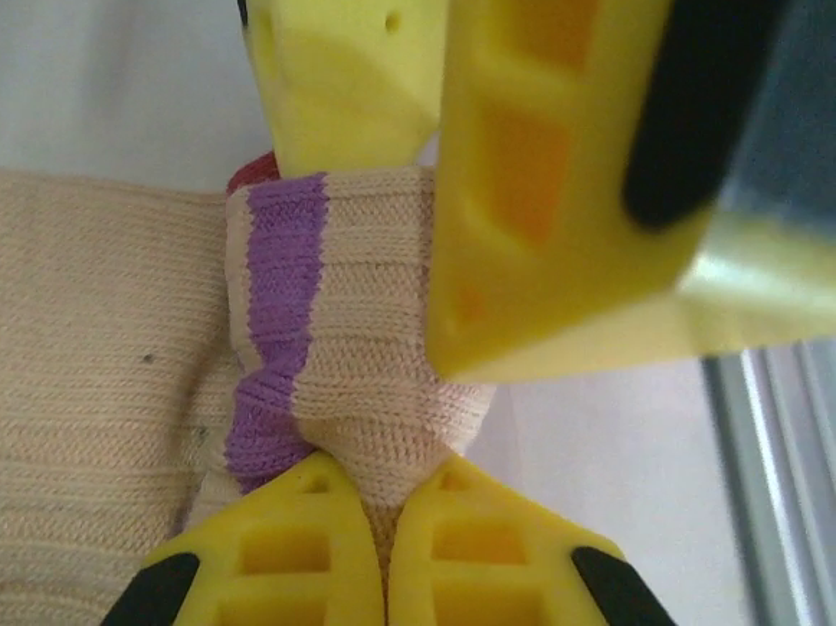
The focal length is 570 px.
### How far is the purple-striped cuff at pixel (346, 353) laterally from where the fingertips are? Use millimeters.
Probably 6 mm left.

